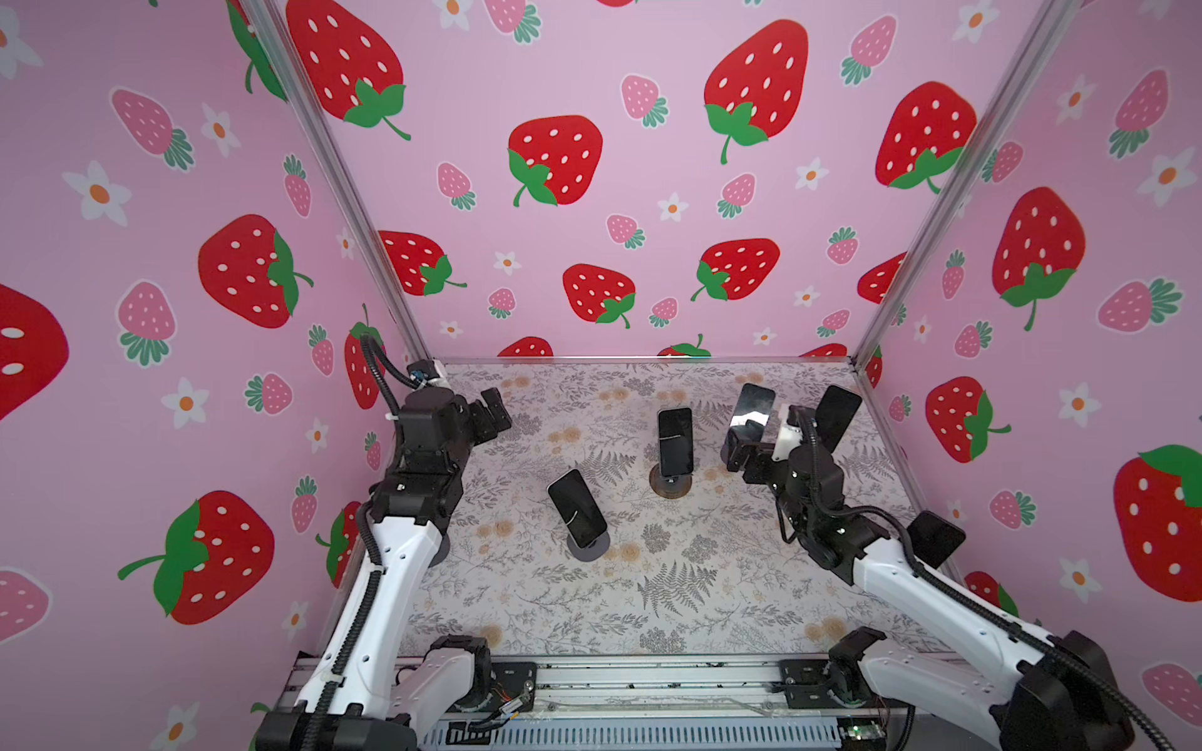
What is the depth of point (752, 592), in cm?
85.5
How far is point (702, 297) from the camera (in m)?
1.130
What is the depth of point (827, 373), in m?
1.215
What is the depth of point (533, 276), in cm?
108.0
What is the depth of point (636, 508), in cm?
96.4
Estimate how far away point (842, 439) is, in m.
0.959
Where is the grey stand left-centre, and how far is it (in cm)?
(589, 552), 89.9 cm
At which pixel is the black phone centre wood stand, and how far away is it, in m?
(675, 427), 0.909 m
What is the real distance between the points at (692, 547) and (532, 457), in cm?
40.5
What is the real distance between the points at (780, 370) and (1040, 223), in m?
0.581
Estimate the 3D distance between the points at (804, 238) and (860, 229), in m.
0.116
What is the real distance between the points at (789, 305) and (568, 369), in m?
0.590
